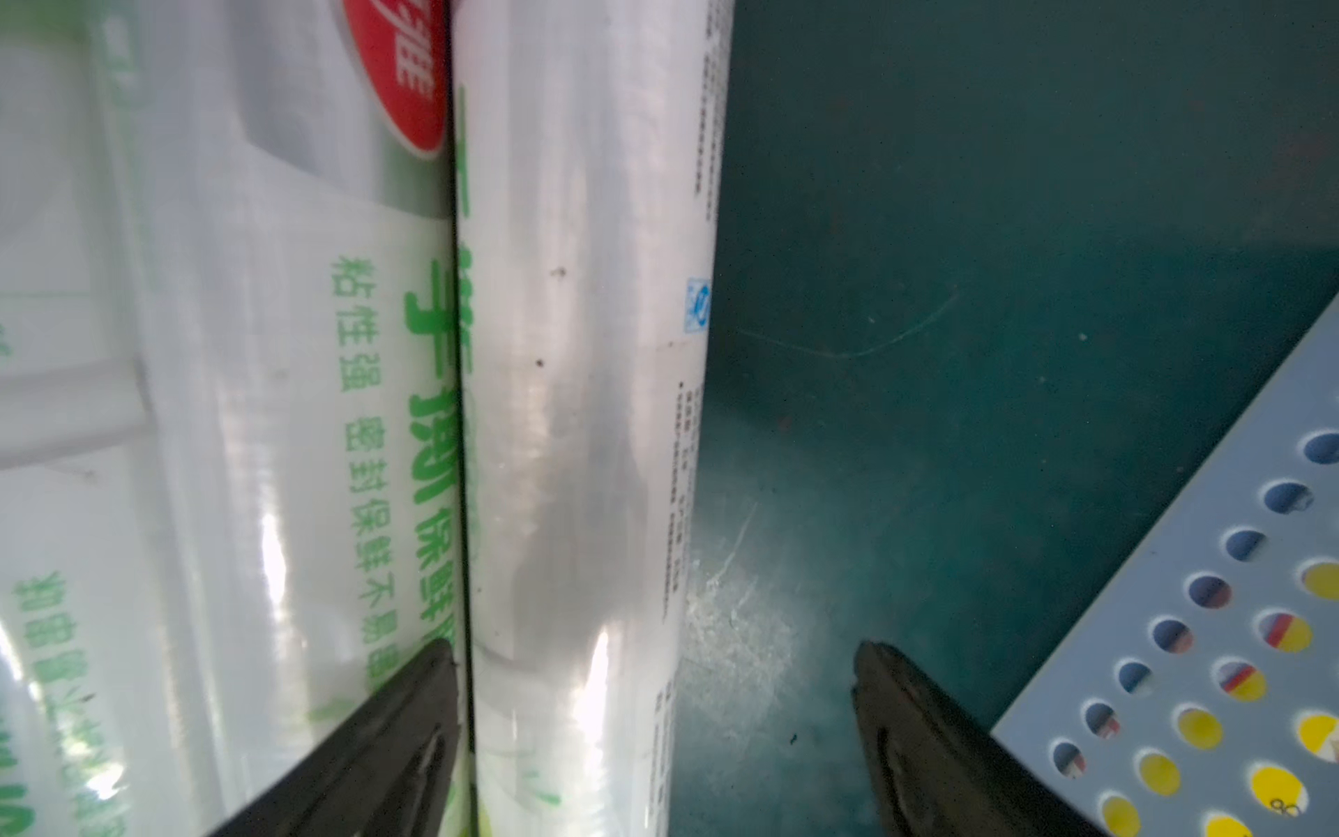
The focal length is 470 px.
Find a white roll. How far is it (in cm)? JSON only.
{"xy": [588, 82], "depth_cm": 6.6}
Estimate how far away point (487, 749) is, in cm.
9.6
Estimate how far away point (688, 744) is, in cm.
15.1
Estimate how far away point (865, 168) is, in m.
0.115
